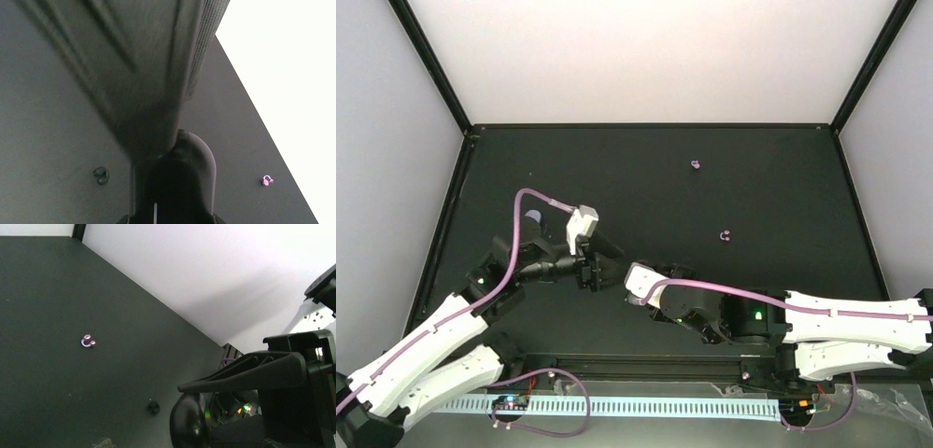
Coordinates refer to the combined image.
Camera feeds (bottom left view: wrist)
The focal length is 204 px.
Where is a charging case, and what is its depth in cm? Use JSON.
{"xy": [188, 422], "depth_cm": 13.1}
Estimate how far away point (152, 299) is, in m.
0.733
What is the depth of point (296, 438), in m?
0.131
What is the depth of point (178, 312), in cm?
78.6
